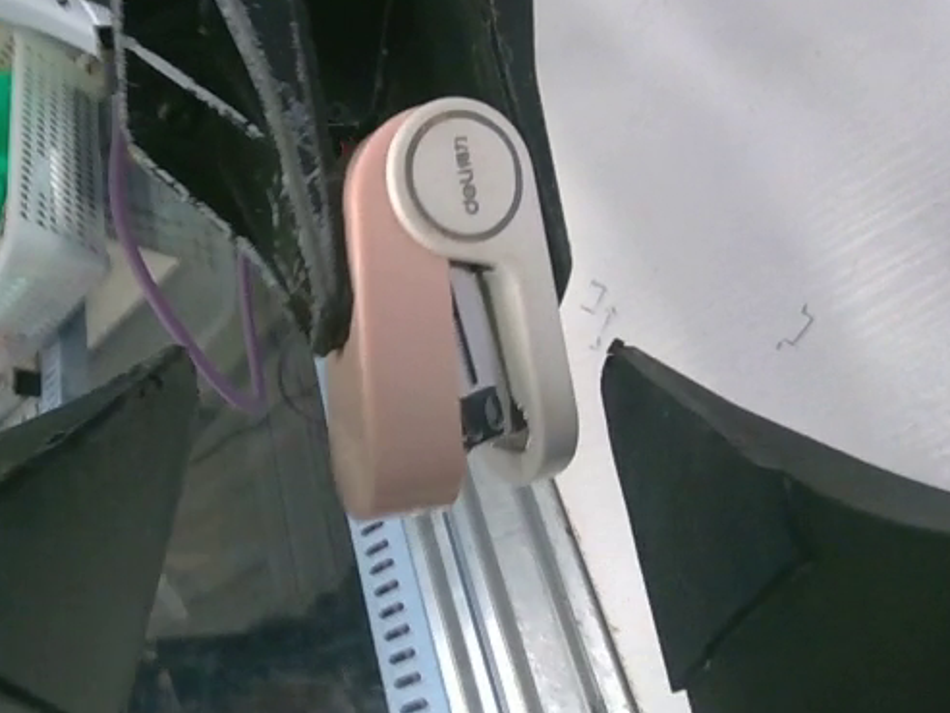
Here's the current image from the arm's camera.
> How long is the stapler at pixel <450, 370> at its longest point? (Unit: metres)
About 0.057 metres
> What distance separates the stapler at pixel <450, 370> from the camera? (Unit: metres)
About 0.114 metres
